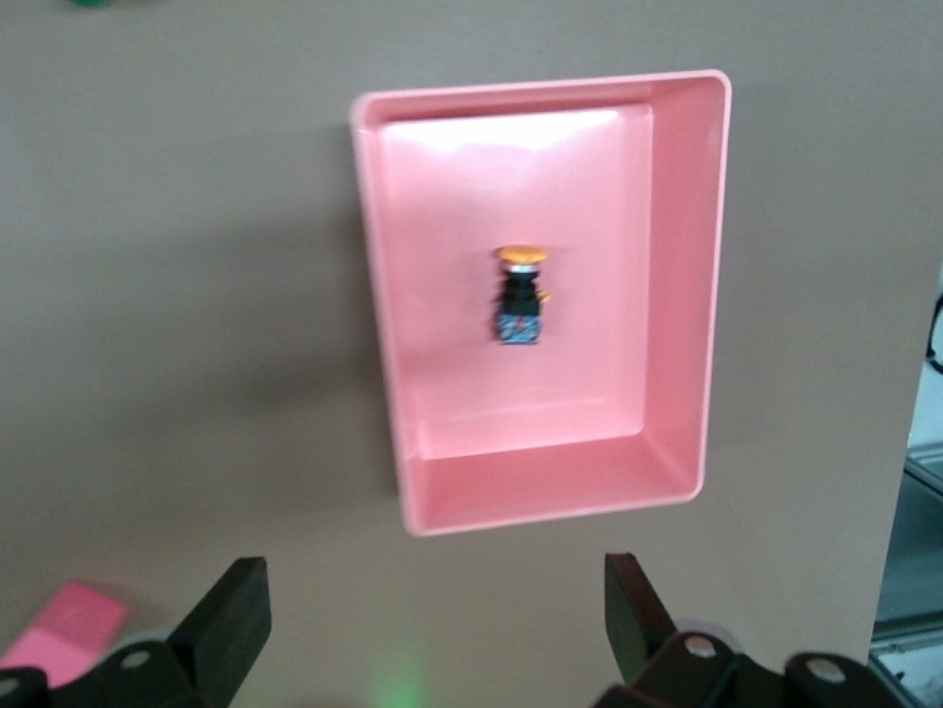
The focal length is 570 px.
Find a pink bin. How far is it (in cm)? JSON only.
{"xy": [597, 170], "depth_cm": 46.7}
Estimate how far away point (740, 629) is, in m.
0.664
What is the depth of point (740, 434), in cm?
57.0
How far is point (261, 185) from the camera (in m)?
0.443
